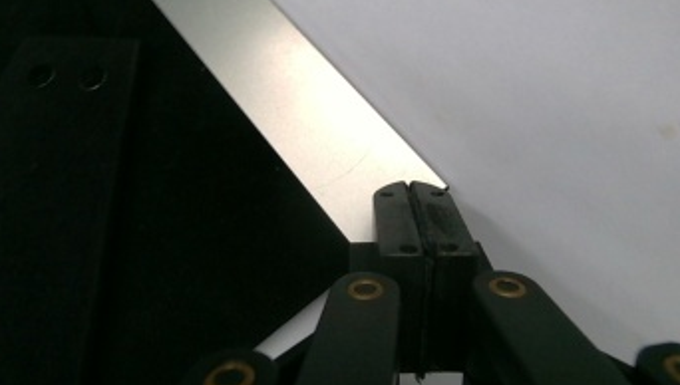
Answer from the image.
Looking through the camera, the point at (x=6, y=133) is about 4.4 inches away.
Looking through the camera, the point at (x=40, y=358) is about 4.1 inches away.
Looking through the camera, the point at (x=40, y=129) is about 4.4 inches away.
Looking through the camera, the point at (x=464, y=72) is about 4.9 inches away.
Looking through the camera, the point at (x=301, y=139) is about 4.9 inches away.
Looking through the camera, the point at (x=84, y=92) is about 4.5 inches away.
